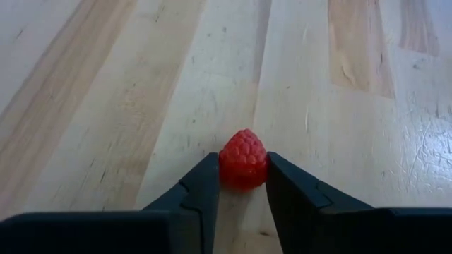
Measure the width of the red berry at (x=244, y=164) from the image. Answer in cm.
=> About 2.0 cm, judging by the image.
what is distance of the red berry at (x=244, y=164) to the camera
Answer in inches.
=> The red berry at (x=244, y=164) sits about 3.8 in away.
